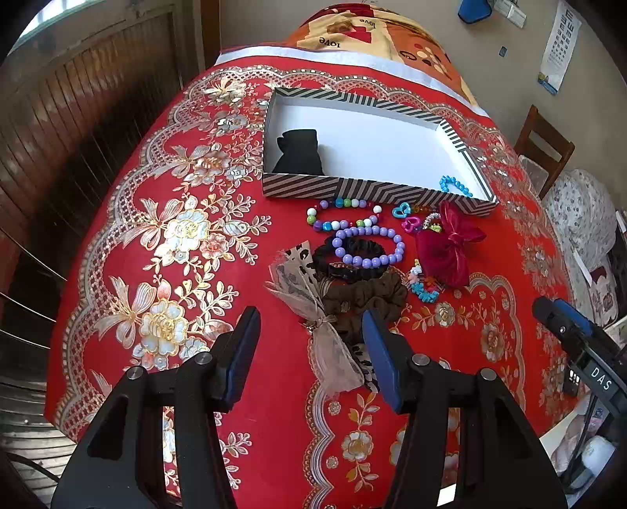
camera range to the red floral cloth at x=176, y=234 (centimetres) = 23
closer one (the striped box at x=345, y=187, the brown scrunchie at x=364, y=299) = brown scrunchie
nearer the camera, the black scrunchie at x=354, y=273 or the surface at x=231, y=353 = surface at x=231, y=353
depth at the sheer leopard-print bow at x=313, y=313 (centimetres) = 18
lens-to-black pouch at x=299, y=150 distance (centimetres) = 24
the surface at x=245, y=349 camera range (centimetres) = 9
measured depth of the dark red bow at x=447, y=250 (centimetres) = 23
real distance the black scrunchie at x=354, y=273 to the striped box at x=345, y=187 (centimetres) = 9
